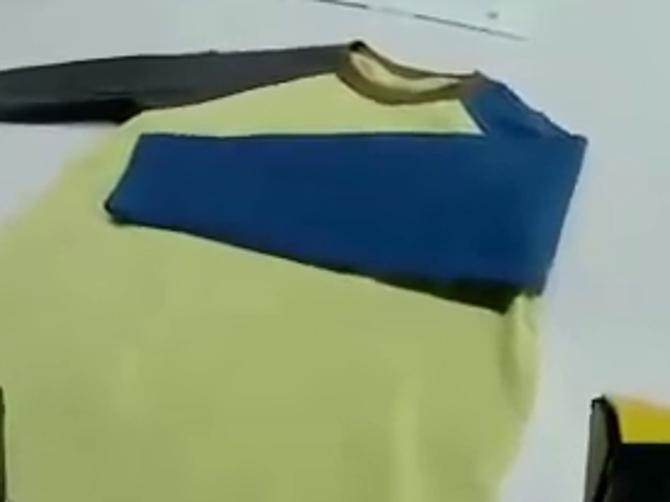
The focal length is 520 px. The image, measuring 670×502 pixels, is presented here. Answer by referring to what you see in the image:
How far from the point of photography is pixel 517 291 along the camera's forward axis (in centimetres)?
27.2

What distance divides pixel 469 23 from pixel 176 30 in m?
0.321

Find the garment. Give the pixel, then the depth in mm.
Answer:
(259, 366), 258 mm

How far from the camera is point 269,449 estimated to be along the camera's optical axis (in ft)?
0.755

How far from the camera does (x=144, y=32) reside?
20.42 inches

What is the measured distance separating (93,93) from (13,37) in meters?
0.287

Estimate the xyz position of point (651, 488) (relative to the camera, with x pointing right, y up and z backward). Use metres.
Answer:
(0.056, -0.044, -0.071)

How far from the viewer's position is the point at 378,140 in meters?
0.358

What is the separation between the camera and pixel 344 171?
33.8 centimetres

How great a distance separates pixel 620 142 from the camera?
351 millimetres

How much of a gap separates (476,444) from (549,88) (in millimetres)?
309

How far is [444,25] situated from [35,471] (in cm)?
51.1

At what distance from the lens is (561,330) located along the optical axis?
0.853ft

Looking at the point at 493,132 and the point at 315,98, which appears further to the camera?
the point at 315,98

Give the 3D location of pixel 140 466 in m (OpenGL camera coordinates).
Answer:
(-0.091, -0.109, -0.224)

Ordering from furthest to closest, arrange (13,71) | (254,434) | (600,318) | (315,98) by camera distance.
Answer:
(13,71) → (315,98) → (600,318) → (254,434)

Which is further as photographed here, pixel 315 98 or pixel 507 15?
pixel 507 15

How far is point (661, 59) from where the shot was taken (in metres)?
0.426
